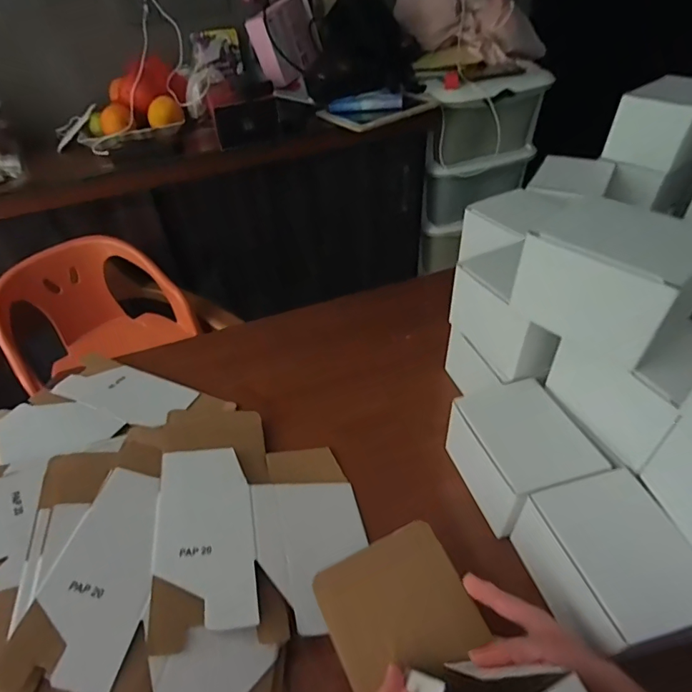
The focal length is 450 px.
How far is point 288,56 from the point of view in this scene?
113.3 cm

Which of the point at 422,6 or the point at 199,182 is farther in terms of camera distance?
the point at 422,6

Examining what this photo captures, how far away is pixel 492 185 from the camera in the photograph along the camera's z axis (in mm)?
1306

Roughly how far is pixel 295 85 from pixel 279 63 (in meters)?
0.062

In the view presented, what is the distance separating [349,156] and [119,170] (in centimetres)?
58.7

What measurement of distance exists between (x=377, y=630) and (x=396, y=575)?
42mm

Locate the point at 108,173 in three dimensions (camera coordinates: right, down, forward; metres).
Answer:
(-0.540, -0.390, 0.990)

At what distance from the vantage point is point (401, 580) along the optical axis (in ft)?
1.187

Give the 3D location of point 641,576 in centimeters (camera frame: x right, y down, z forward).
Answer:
(22.2, 17.5, 35.9)

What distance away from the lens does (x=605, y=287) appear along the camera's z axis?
0.360m

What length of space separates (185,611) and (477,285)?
0.409 metres

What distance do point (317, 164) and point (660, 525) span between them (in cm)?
111.8

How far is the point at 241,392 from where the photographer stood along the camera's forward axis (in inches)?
24.30

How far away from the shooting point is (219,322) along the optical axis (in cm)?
98.0

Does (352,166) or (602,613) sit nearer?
(602,613)

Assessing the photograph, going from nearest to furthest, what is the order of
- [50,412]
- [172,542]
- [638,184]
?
1. [172,542]
2. [50,412]
3. [638,184]

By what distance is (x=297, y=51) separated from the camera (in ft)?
3.824

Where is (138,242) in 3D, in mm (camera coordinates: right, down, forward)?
(-514, -254, 1080)

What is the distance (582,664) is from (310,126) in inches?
46.66

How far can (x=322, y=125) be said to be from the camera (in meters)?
1.165

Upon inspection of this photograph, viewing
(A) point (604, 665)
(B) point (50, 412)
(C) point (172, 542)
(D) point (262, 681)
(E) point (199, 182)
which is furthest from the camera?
(E) point (199, 182)

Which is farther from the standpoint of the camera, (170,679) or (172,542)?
(172,542)

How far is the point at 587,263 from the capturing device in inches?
14.19
